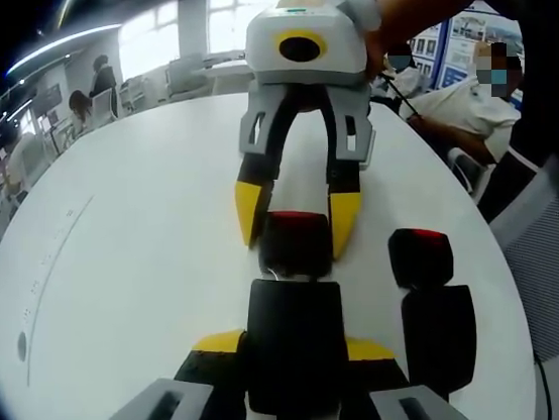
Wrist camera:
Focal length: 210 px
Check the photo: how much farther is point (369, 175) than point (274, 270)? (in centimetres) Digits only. 11.1
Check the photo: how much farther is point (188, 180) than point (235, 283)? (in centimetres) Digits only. 9.2
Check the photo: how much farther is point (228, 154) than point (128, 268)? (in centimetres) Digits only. 12.5
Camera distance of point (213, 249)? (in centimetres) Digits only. 16.7
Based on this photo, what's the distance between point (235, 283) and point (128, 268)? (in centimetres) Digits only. 10.3
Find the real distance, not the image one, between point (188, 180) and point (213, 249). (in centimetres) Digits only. 11.2
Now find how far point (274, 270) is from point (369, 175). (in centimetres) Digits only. 17.9
